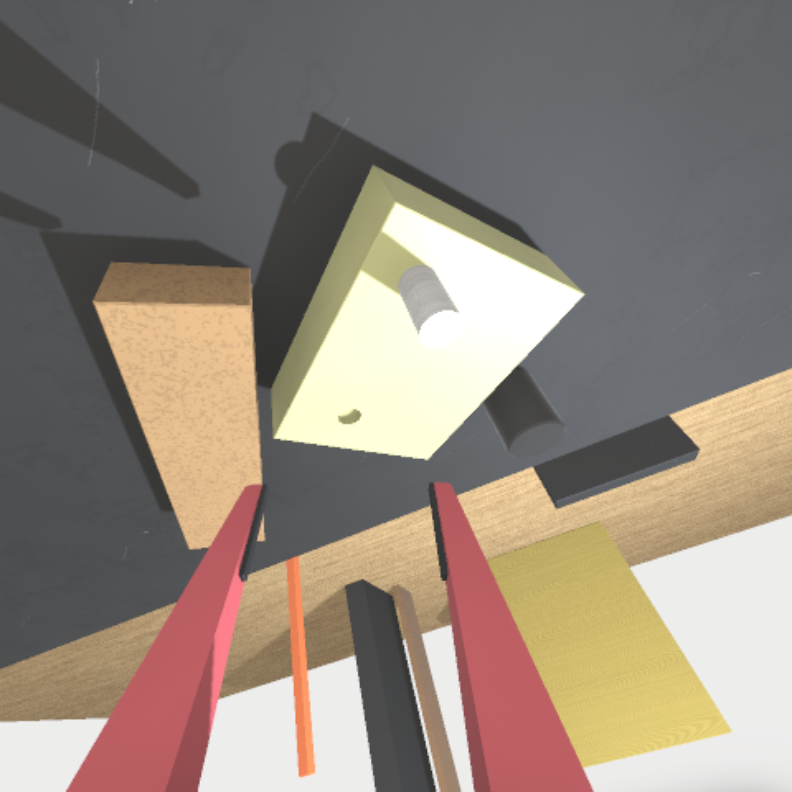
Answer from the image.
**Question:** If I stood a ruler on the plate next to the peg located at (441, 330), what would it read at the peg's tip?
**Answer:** 3.3 centimetres

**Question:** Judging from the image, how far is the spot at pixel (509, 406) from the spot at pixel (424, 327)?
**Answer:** 14.9 centimetres

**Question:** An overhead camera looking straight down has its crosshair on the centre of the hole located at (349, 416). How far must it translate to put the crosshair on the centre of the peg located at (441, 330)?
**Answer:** 8.9 centimetres

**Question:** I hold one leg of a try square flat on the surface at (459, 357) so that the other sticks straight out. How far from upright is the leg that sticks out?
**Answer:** 0 degrees

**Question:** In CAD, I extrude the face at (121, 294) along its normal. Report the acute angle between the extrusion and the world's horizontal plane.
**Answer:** 1 degree

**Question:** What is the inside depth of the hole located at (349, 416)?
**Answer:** 0.5 centimetres

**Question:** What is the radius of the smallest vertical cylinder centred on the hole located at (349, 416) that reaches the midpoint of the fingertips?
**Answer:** 5.2 centimetres

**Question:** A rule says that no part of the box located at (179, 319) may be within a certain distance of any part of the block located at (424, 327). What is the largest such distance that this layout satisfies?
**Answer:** 0.9 centimetres

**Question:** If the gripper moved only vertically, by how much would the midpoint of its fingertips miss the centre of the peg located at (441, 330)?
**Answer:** 5.3 centimetres

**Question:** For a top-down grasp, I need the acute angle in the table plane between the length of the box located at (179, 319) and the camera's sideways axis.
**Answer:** 78 degrees

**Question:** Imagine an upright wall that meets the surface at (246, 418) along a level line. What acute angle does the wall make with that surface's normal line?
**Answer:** 1 degree

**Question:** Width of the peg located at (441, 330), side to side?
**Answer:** 1.7 centimetres

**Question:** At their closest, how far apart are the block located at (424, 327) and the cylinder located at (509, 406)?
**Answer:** 3.5 centimetres

